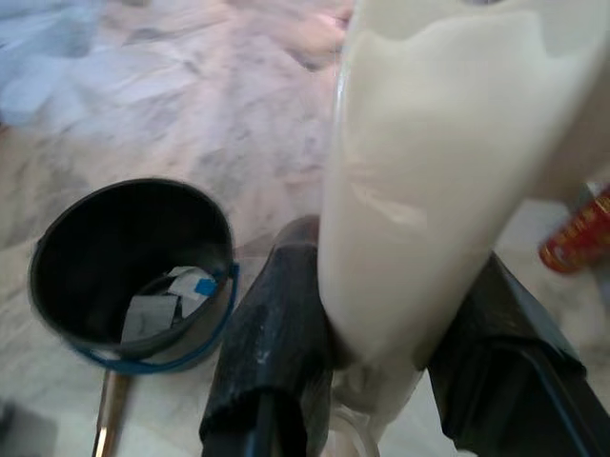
> Could you estimate how far the spot at (79, 151) is from the camera?
Approximately 100.8 centimetres.
> Depth check: which is nearer the camera, the spot at (178, 408) or the spot at (172, 110)?
The spot at (178, 408).
> depth from camera for the spot at (193, 307)
Approximately 79.3 centimetres.
> How far is it from the spot at (178, 408) over to the spot at (193, 307)?
Approximately 18.9 centimetres.
